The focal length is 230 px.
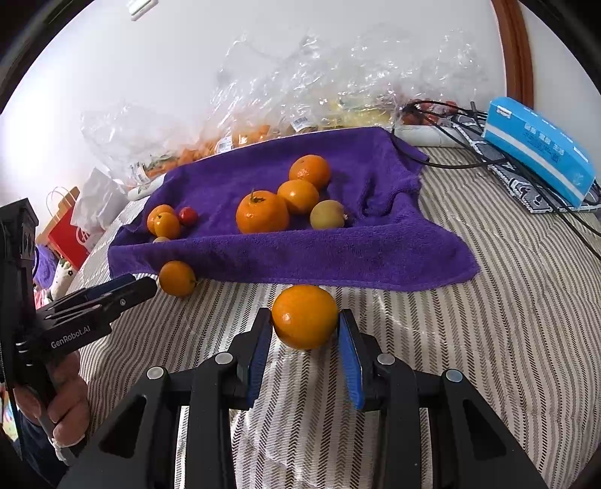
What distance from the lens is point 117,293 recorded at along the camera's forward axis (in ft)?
0.428

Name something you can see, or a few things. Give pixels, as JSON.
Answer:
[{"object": "red paper bag", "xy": [71, 236]}, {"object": "blue box", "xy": [541, 154]}]

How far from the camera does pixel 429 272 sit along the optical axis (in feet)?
0.424

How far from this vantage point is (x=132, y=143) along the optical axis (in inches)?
13.29

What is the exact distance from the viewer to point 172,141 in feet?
1.382

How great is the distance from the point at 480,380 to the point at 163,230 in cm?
30.4

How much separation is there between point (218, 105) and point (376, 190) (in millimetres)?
381

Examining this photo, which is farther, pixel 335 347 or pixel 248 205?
pixel 248 205

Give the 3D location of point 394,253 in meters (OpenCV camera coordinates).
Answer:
(0.052, -0.001, 0.129)

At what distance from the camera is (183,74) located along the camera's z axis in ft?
1.111

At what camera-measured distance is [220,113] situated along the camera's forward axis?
38.0 centimetres

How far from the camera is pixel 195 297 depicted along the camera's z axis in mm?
179

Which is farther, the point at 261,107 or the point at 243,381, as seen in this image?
the point at 261,107

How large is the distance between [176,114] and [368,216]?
0.472m

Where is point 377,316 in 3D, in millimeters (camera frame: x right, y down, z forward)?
(44, 37, 132)

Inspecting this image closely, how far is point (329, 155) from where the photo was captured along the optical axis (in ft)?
0.918

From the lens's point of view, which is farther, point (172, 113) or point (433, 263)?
point (172, 113)

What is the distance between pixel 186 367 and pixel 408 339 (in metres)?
0.148
